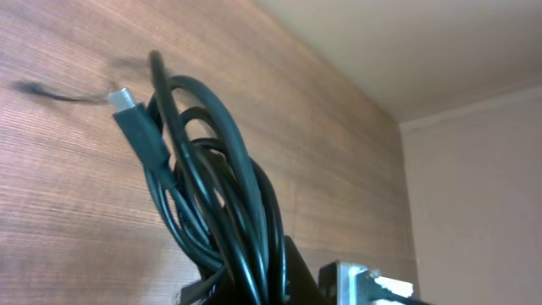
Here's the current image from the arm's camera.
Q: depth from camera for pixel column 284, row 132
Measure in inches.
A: about 17.7 in
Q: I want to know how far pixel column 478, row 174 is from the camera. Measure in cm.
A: about 67.4 cm
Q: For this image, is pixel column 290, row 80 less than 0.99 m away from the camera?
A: yes
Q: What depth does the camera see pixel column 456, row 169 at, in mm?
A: about 713 mm
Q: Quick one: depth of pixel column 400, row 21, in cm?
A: about 50.9 cm
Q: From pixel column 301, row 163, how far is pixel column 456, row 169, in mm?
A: about 499 mm
